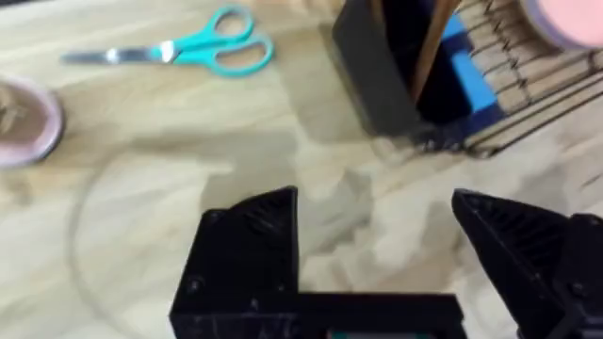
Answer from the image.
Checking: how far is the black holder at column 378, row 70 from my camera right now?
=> 31.6cm
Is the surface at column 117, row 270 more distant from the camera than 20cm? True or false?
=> true
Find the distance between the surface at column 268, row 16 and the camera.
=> 39.9cm
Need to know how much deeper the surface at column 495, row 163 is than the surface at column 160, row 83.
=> 10.2cm
